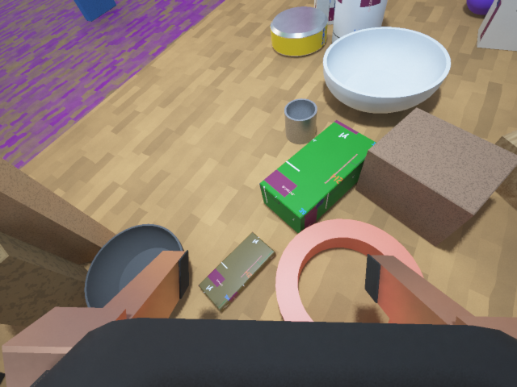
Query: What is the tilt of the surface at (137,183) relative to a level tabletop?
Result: 0°
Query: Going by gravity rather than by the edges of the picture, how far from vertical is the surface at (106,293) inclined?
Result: 28°
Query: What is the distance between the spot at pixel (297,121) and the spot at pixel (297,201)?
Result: 10.0 cm
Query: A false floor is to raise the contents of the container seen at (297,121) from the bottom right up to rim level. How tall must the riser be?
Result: 3.0 cm
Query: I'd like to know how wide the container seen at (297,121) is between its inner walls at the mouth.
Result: 3.1 cm
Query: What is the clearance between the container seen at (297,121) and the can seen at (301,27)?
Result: 13.6 cm
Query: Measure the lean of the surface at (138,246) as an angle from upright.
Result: 33°
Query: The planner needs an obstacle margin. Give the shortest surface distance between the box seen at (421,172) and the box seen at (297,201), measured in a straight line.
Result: 0.4 cm
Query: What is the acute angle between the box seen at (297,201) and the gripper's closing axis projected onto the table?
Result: 43°
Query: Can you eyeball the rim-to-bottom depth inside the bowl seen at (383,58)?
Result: 4.0 cm
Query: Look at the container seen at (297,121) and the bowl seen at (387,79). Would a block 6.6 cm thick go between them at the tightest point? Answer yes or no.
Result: no
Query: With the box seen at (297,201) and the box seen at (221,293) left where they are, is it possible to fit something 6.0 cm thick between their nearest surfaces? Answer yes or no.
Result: no
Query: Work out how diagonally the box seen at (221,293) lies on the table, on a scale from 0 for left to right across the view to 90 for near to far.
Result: 45°
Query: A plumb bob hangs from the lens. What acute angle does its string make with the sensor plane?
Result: 57°
